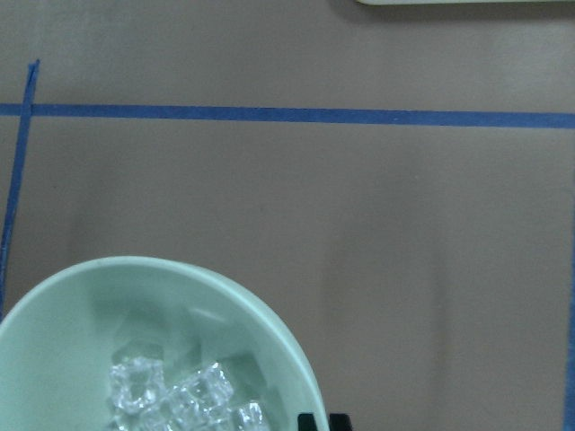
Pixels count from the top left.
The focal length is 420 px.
Prompt: Compute the depth of point (454, 218) in camera coordinates. I need it in centimetres. Format: JSON
Response: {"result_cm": 28.7}

Prompt: Tell me how far into the scene point (60, 141) sits, measured from the camera. I need it in centimetres. Format: JSON
Response: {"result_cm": 35.0}

Prompt: what depth is point (433, 289) at
I need it in centimetres. Format: JSON
Response: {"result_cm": 28.6}

